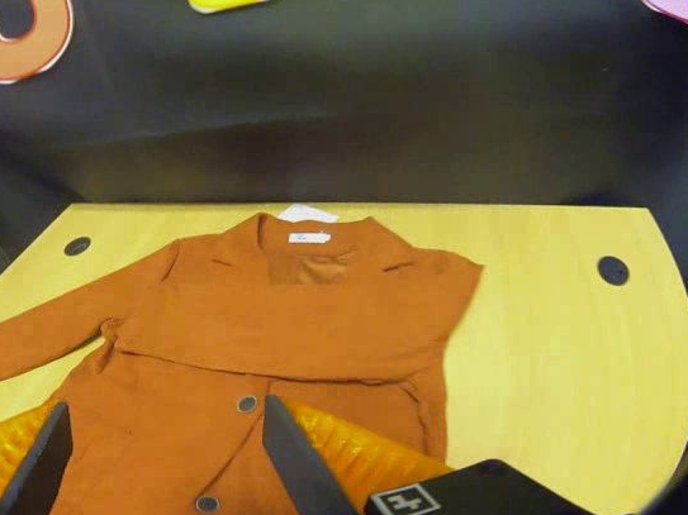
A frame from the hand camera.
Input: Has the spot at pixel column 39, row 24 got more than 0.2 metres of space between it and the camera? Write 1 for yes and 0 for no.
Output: 1
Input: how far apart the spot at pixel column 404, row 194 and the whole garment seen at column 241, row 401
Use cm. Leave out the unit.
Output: 40.9
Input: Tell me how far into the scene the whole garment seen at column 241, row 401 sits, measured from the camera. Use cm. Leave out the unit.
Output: 37.5
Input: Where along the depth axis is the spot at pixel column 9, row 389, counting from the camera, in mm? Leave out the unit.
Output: 367
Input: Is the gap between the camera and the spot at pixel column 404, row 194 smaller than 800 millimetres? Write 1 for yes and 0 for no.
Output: 1
